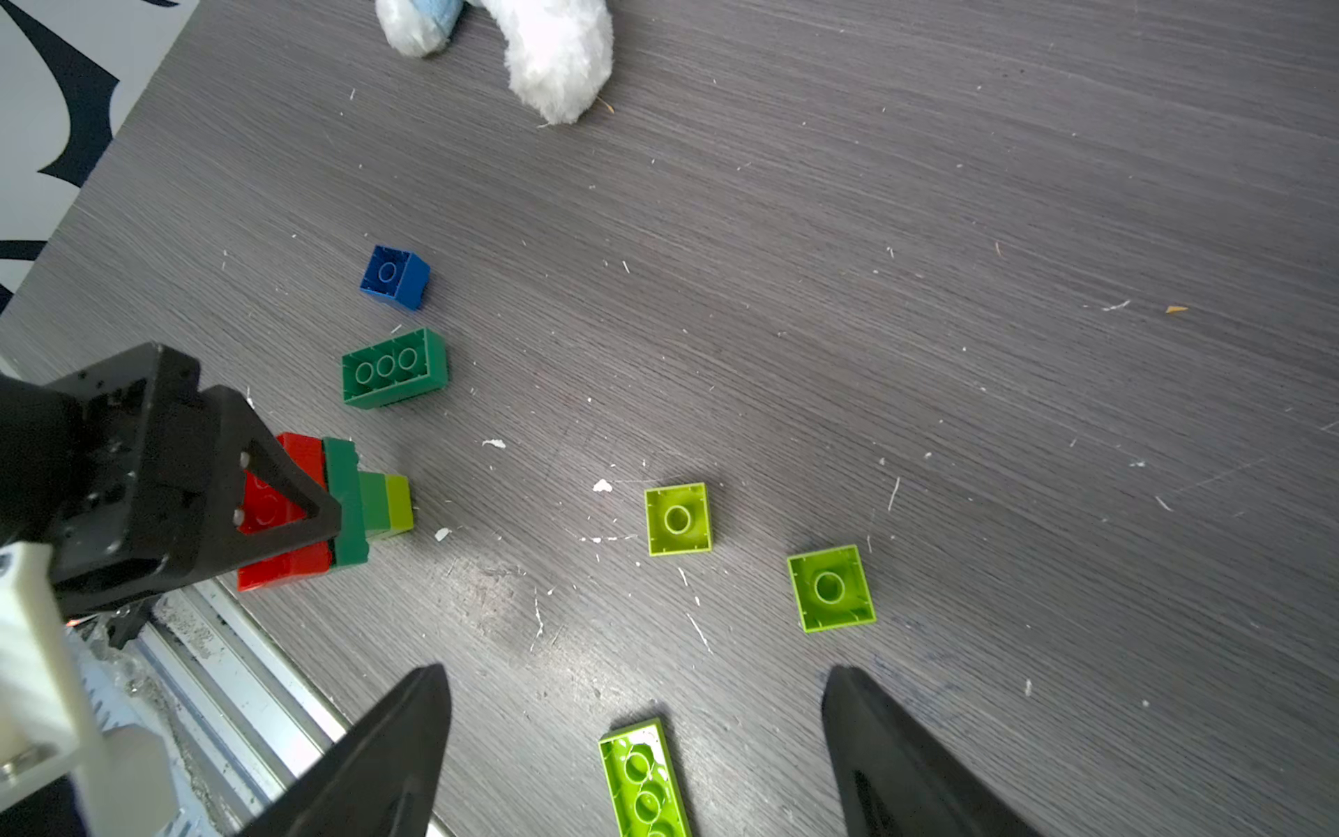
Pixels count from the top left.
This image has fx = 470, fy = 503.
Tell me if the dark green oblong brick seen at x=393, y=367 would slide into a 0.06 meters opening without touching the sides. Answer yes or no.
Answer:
Yes.
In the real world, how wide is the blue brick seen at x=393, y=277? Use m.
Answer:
0.041 meters
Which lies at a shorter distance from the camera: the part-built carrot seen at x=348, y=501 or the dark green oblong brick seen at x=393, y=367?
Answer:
The part-built carrot is nearer the lens.
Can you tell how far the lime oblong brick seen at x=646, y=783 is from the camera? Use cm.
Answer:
About 23.1 centimeters from the camera.
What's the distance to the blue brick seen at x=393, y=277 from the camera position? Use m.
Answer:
The depth is 0.310 meters.
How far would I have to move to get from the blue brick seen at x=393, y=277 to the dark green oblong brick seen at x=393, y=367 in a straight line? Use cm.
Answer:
Around 5.9 centimeters.
